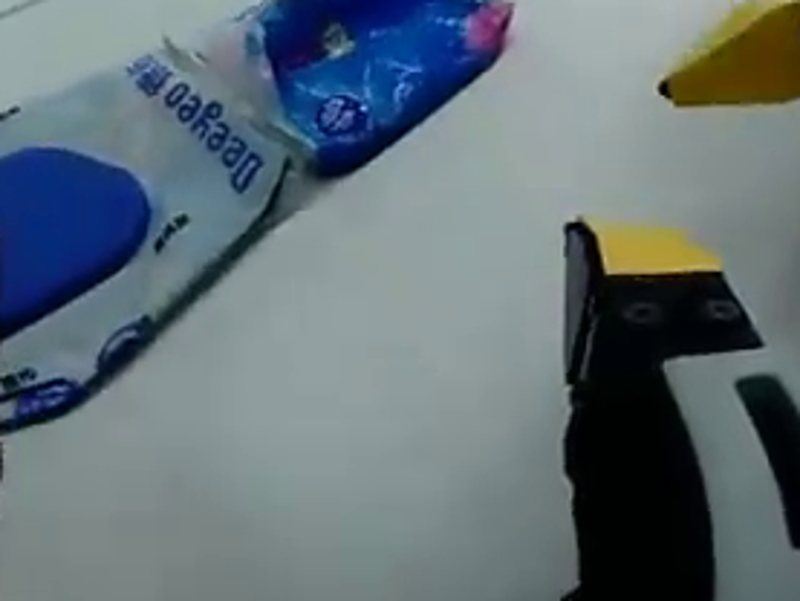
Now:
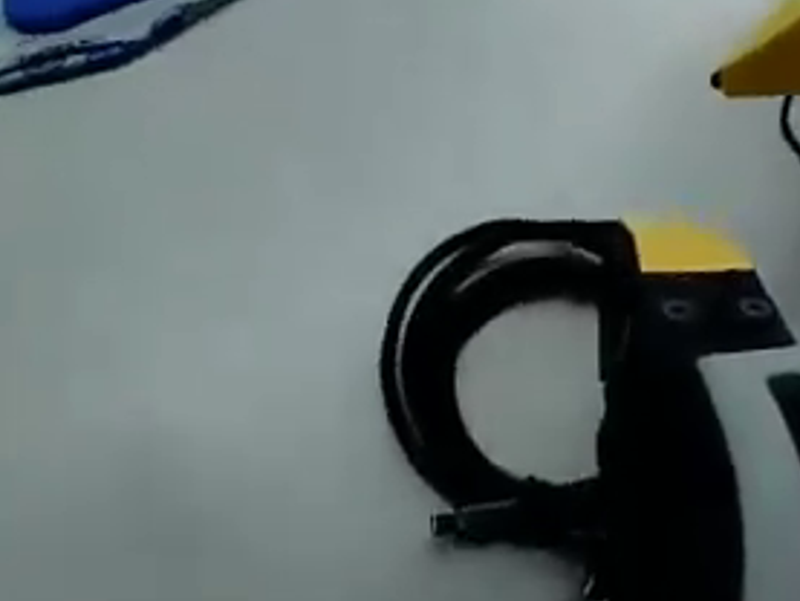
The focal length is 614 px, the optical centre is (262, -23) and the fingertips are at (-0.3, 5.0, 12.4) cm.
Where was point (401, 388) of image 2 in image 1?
out of view
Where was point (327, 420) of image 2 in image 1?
out of view
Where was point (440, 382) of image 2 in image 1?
out of view
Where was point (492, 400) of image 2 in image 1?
out of view
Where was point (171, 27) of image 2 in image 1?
[125, 354]
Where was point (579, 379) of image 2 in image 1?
out of view
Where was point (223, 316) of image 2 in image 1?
out of view
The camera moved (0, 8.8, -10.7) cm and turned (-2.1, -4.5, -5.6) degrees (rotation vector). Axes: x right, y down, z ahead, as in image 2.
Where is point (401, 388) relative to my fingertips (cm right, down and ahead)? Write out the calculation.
Same point in image 1: out of view, so can't triangulate
Depth ≈ 14.7 cm
Right of the camera ≈ 4.1 cm
Down from the camera ≈ 12.0 cm
From the fingertips = (right, down, depth) - fingertips = (4.1, 12.0, 14.7) - (-0.3, 5.0, 12.4) = (4.4, 7.0, 2.3) cm
If I closed now, would that point be between the fingertips? no
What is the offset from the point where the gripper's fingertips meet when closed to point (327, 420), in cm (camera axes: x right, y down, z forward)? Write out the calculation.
Same point in image 1: out of view, so can't triangulate
Depth ≈ 14.5 cm
Right of the camera ≈ 1.9 cm
Down from the camera ≈ 13.0 cm
From the fingertips = (right, down, depth) - fingertips = (1.9, 13.0, 14.5) - (-0.3, 5.0, 12.4) = (2.2, 8.0, 2.1) cm
If I closed now, would that point be between the fingertips? no
